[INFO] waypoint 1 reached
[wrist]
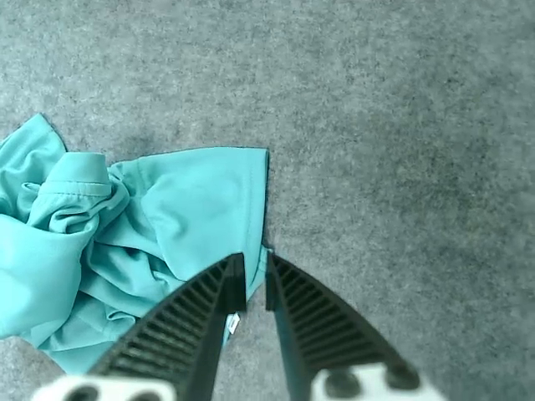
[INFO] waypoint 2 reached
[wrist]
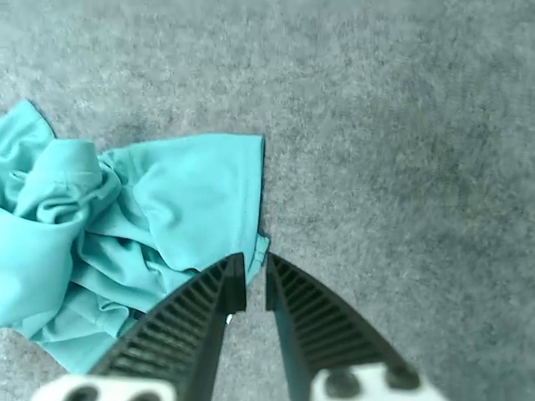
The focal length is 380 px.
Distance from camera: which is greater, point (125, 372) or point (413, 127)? Point (413, 127)
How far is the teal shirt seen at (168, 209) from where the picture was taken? Around 26 centimeters
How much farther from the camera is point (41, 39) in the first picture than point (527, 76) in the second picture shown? 5 centimeters
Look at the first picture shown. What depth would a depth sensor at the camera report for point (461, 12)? Around 28 centimeters
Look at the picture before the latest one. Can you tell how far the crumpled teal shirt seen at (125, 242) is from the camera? Around 26 centimeters
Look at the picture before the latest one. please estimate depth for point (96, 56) Around 30 centimeters
